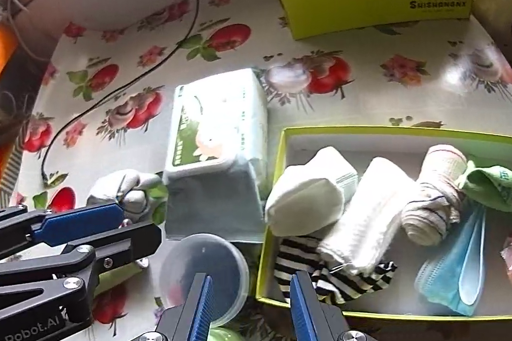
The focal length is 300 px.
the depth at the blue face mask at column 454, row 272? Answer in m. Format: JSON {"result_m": 0.18}
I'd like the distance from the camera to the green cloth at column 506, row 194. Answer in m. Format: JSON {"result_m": 0.16}
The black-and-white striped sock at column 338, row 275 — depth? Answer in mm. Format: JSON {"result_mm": 212}
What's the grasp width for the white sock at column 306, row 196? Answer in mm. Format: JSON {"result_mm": 51}
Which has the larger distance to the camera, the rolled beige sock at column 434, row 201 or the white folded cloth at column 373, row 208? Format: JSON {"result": "white folded cloth"}
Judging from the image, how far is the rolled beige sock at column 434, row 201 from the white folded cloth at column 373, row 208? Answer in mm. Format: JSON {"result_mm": 48}
